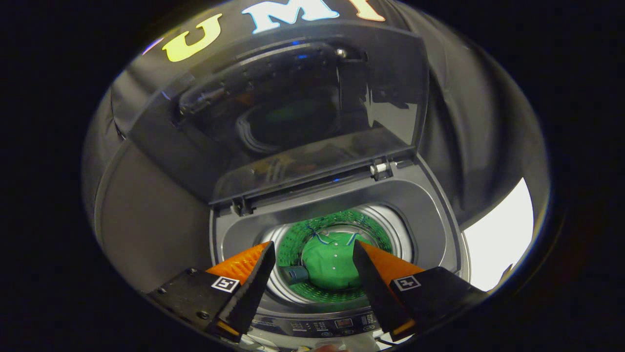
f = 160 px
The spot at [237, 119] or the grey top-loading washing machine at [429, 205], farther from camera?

The grey top-loading washing machine at [429, 205].

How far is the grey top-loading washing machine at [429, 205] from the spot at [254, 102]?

25.7 cm.

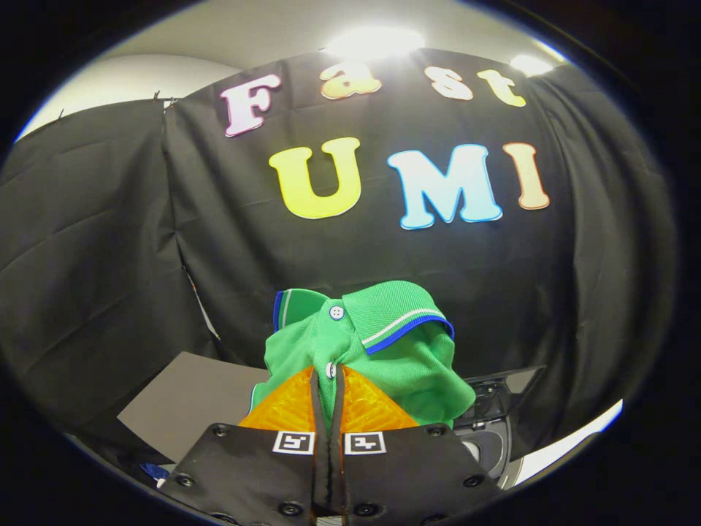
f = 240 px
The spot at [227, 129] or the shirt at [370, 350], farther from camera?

The spot at [227, 129].

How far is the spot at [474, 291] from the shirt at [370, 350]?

82.0 cm.

